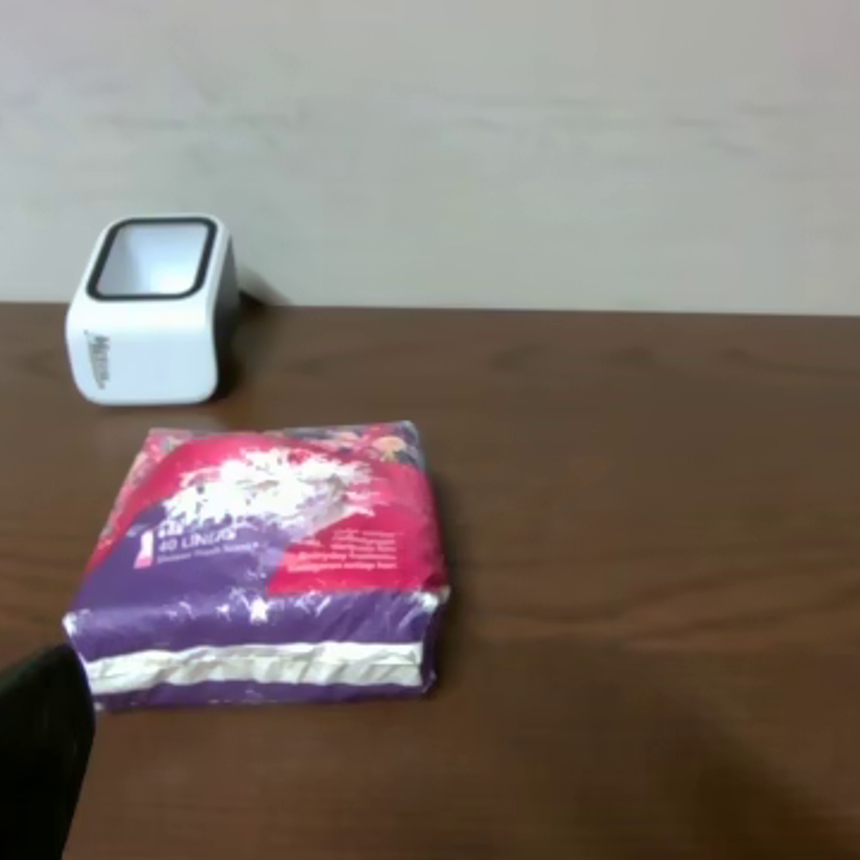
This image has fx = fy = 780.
If you stood behind the camera looking the way it points, which hand would be on the side of the red-and-purple packet located at (266, 562): left or right?

Left

If the gripper pushed the white scanner sideways away from itself, which way would the white scanner slide, right or left, from the camera's view?

Left

To make the red-and-purple packet located at (266, 562) as far from the camera as the white scanner, which way would the red-and-purple packet located at (266, 562) need to move, toward the camera or away from the camera?

Away from the camera

In image coordinates where y increases downward, which object has the smaller y value: the red-and-purple packet located at (266, 562) or the white scanner?

The white scanner

Scanning this photo from top to bottom, which of the white scanner or the red-and-purple packet located at (266, 562) do you reach last?

The red-and-purple packet

Stretching a string straight from the camera to each, which of the red-and-purple packet located at (266, 562) or the white scanner needs more string?

The white scanner

